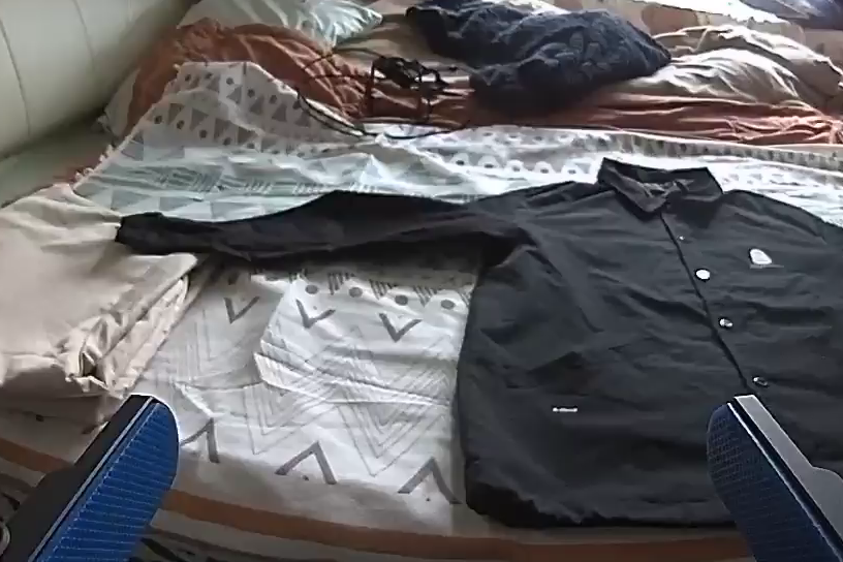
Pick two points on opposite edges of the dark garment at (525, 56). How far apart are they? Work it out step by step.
Actual span ≈ 51.0 cm
Edge pixels: (429, 44), (649, 73)
Span in pixels = √((649 − 429)² + (73 − 44)²) = 222 px
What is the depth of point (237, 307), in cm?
58.1
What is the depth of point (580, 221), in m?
0.766
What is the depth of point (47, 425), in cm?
39.3
